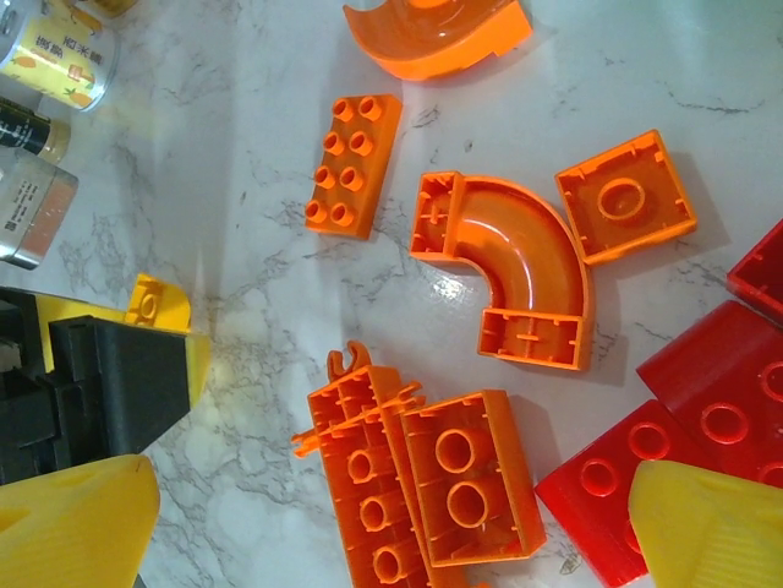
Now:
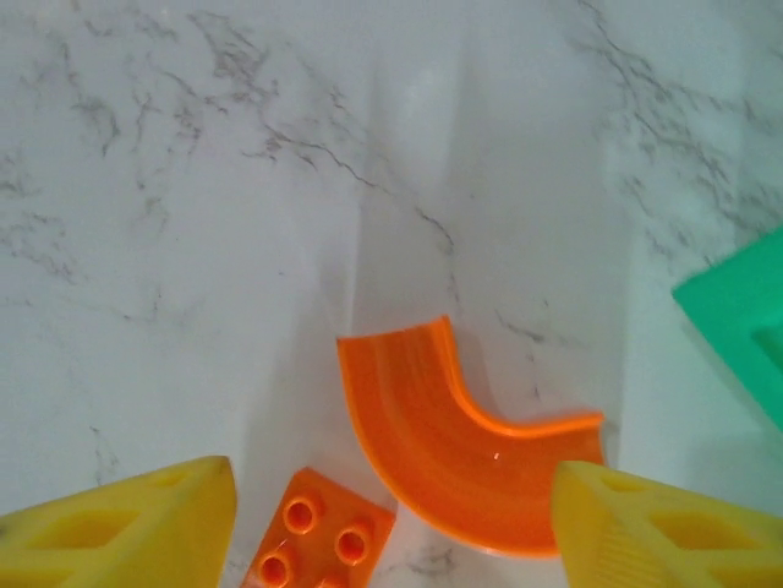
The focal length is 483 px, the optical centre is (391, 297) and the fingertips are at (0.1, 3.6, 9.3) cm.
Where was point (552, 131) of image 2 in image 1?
out of view
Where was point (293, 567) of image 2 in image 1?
[339, 135]
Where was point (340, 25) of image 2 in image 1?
out of view
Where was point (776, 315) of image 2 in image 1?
out of view
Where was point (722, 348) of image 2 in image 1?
out of view
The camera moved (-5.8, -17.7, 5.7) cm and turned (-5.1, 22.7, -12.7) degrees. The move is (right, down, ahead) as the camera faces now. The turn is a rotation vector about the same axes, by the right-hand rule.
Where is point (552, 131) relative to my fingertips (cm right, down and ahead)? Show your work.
Same point in image 1: out of view, so can't triangulate
Depth ~ 15.0 cm
Right of the camera = (x - centre x) * depth / focal length = (552 - 391) * 15.0 / 483 = 5.0 cm
Down from the camera = (y - centre y) * depth / focal length = (131 - 297) * 15.0 / 483 = -5.2 cm
From the fingertips = (right, down, depth) - fingertips = (5.0, -5.2, 15.0) - (0.1, 3.6, 9.3) = (4.9, -8.8, 5.7) cm
Between the fingers? no
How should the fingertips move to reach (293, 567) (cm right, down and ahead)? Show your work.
Same point in image 1: (339, 135)
Lens distortion: small
Without the rotation = (339, 135) rotated by (5.1, -22.7, 12.7) degrees = (172, 30)
Disparity in y = 30 - 567 = -537 px
Pixels from centre = 30 - 297 = -267 px
Depth = (focal length * move down - pixels from centre * move ahead) / disparity = (483 * (-17.7) - (-267) * 5.7) / (-537) = (-8549.1 - (-1521.9)) / (-537) = -7027.2 / (-537) = 13.1 cm
Right of the camera = (x - centre x) * depth / focal length = (293 - 391) * 13.1 / 483 = -2.7 cm
Down from the camera = (y - centre y) * depth / focal length = (567 - 297) * 13.1 / 483 = 7.3 cm
From the fingertips = (right, down, depth) - fingertips = (-2.7, 7.3, 13.1) - (0.1, 3.6, 9.3) = (-2.8, 3.7, 3.8) cm
Between the fingers? no
